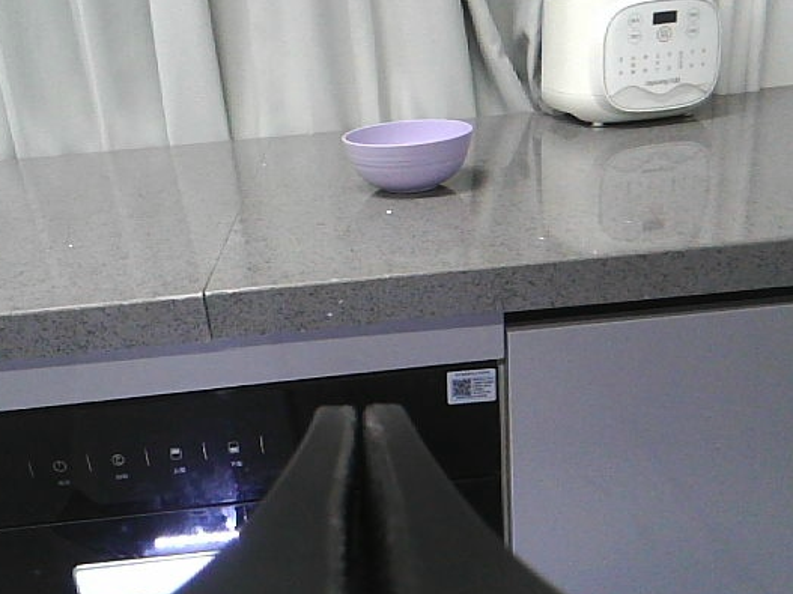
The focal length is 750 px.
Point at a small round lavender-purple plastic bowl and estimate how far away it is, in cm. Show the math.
Position in the image: (408, 155)
Opposite edges: (350, 160), (468, 153)
Span in the image = √((468 - 350)² + (160 - 153)²) = 118 px
Physical span ≈ 11.7 cm
Depth = focal length · physical span / span in the image = 750 · 11.7 / 118 = 74.4 cm
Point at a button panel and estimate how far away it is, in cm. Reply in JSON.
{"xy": [629, 27], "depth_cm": 92.3}
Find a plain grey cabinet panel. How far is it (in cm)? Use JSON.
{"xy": [679, 450], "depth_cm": 64.3}
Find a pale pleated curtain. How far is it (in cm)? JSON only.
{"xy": [184, 27], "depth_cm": 110.2}
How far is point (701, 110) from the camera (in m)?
1.06
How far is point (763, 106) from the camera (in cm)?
104.3
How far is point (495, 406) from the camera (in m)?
0.63
